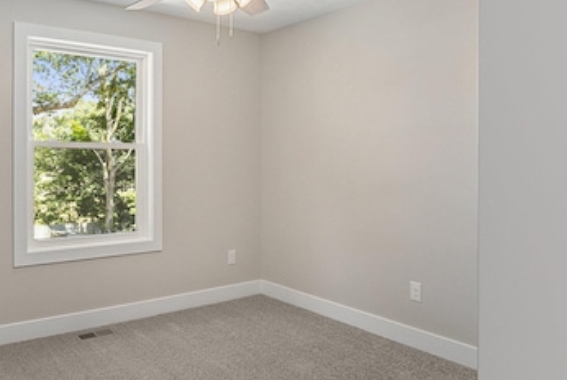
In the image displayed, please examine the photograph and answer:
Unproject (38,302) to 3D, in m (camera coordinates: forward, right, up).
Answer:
(3.33, -1.74, -0.80)

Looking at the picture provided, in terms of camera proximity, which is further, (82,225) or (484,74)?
(82,225)

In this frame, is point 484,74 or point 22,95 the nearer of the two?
point 484,74

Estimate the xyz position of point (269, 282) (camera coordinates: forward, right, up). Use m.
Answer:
(4.68, -0.16, -0.85)

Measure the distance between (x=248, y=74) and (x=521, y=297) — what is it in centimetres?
397

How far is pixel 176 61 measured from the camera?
402 cm

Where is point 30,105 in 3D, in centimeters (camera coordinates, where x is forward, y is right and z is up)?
(325, -179, 60)

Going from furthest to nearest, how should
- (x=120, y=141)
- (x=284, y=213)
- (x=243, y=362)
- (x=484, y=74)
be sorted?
(x=284, y=213), (x=120, y=141), (x=243, y=362), (x=484, y=74)

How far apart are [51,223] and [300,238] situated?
81.6 inches

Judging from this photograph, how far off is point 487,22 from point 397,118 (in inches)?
111

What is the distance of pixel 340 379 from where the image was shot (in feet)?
9.90

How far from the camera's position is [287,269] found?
14.8ft

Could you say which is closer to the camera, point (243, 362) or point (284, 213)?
point (243, 362)

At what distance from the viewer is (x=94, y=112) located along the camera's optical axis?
146 inches

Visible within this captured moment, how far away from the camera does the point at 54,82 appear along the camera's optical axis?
11.4ft

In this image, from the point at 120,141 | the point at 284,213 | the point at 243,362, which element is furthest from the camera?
the point at 284,213

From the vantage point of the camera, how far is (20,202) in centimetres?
321

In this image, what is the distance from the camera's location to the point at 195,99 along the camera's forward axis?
418cm

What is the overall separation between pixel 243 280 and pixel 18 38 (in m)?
2.81

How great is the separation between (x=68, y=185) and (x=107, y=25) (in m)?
1.27

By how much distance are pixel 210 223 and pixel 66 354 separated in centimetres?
169

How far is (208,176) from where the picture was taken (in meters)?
4.33

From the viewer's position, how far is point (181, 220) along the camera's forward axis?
4150 millimetres
